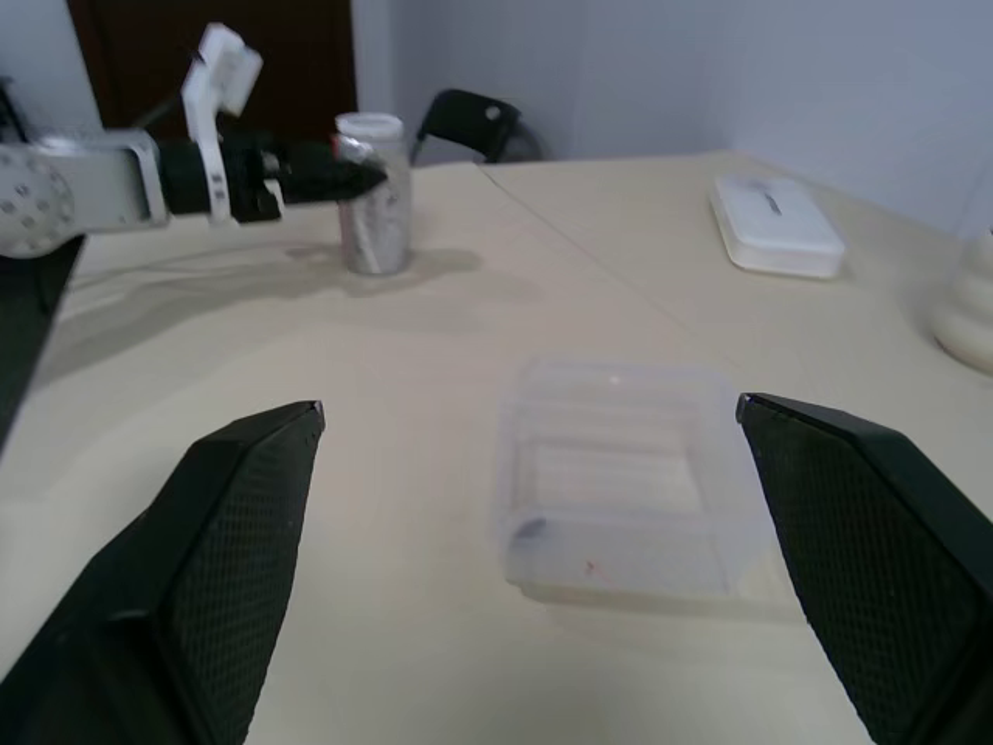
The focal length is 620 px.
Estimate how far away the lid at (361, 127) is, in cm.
42.6
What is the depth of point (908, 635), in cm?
6.2
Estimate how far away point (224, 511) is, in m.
0.065
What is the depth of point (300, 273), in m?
0.458
